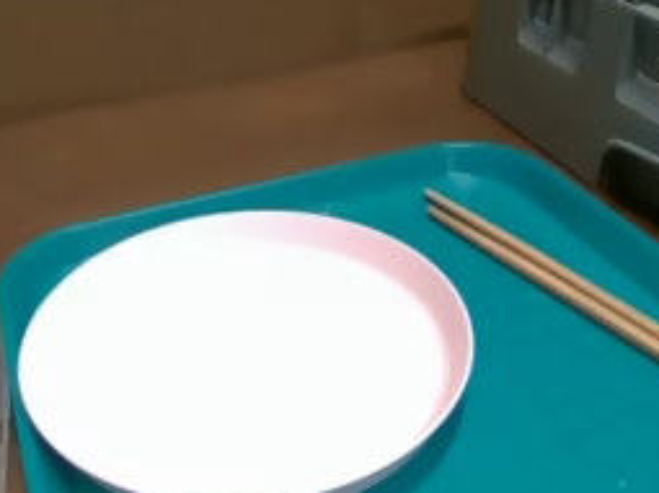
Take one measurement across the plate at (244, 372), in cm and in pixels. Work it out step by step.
Actual size: about 18.2 cm
Opposite edges: (19, 365), (469, 365)
Size in pixels = 469 - 19 = 450 px
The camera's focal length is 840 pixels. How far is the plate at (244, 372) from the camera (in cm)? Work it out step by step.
Distance from the camera = focal length * actual size / size in pixels = 840 * 18.2 / 450 = 34.0 cm
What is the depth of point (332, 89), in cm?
61.0
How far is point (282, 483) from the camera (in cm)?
30.5
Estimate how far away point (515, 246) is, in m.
0.42
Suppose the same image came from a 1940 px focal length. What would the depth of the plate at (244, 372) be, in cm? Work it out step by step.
Distance from the camera = focal length * actual size / size in pixels = 1940 * 18.2 / 450 = 78.5 cm
